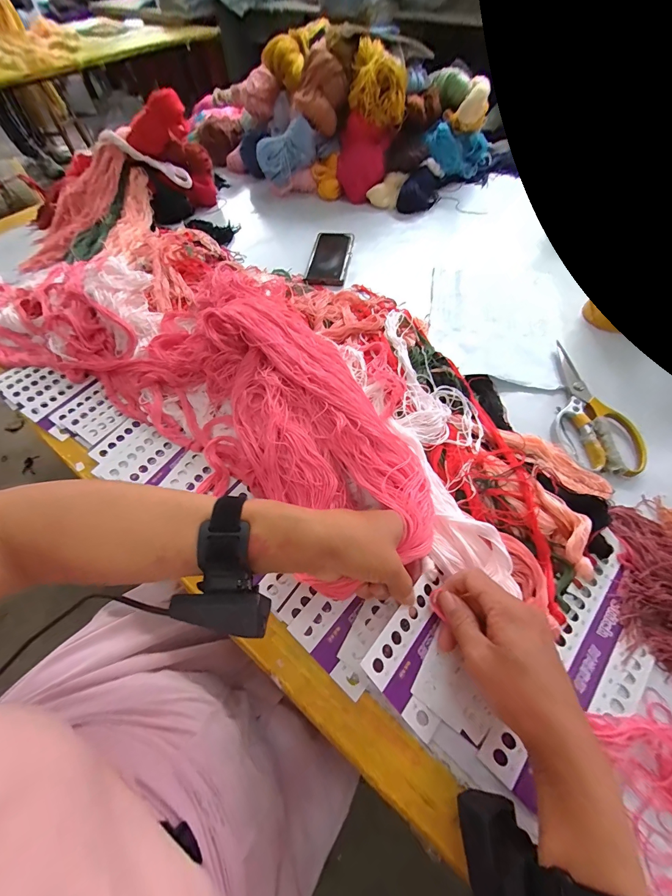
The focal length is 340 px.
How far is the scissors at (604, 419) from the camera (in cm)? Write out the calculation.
Edges: (555, 361), (647, 463)
True size across the view: about 18.0 cm
Apparent size = sqrt((647 - 555)^2 + (463 - 361)^2) = 137 px
Distance = focal length * true size / apparent size = 340 * 18.0 / 137 = 44.7 cm
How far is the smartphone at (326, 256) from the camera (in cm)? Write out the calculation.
Edges: (336, 233), (322, 286)
True size across the view: about 10.5 cm
Apparent size = sqrt((336 - 322)^2 + (286 - 233)^2) = 55 px
Distance = focal length * true size / apparent size = 340 * 10.5 / 55 = 64.9 cm
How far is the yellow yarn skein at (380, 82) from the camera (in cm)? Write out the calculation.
Edges: (381, 41), (368, 122)
True size across the view: about 16.7 cm
Apparent size = sqrt((381 - 368)^2 + (122 - 41)^2) = 82 px
Distance = focal length * true size / apparent size = 340 * 16.7 / 82 = 69.2 cm
